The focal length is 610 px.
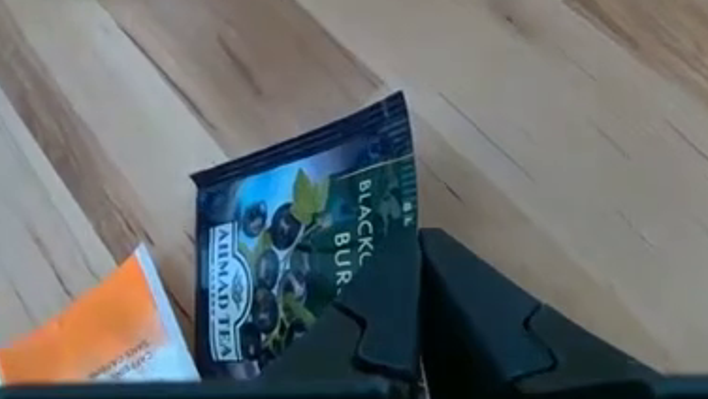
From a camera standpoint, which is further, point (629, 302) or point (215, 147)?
point (215, 147)

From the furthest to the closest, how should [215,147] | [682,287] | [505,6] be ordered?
[215,147] → [505,6] → [682,287]

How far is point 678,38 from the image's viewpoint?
131mm

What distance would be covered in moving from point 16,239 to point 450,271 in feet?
0.49

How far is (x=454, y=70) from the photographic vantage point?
0.484ft

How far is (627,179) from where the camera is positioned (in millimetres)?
130

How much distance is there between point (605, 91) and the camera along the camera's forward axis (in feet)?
0.44

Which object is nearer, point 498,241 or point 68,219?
point 498,241

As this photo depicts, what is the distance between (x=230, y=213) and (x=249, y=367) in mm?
38

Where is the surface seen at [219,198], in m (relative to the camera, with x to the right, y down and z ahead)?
(-0.034, -0.001, 0.158)

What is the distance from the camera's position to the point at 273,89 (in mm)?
164

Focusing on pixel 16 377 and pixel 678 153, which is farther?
pixel 16 377

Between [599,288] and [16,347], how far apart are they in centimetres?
15.3

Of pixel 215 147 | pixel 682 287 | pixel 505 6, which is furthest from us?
pixel 215 147

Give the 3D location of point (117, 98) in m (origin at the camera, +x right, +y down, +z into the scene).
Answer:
(-0.070, -0.030, 0.182)

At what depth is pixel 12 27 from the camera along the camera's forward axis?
0.20 m

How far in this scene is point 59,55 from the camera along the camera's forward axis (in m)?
0.19

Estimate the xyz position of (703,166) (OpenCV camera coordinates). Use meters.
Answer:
(0.073, -0.007, 0.125)

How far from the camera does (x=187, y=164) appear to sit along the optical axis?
16.9 centimetres

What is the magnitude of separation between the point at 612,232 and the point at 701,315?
2.3 cm

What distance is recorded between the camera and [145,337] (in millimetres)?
158

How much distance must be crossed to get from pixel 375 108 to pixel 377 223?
2.9 centimetres

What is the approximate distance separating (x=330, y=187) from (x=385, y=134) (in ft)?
0.06
